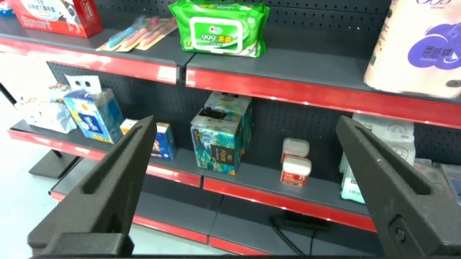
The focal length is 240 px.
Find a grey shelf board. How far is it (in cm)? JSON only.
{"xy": [166, 53], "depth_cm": 55.0}
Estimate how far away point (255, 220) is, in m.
1.022
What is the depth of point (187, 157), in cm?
82.5
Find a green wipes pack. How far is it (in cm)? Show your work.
Pixel: (220, 25)
Endpoints: (178, 26), (263, 30)
Size in the image = sqrt((263 - 178)^2 + (30 - 26)^2) = 85 px
Physical size: about 18.6 cm
Depth = focal length * physical size / size in the image = 240 * 18.6 / 85 = 52.5 cm
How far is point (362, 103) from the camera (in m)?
0.445
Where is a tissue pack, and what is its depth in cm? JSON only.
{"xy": [163, 150], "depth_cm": 77.5}
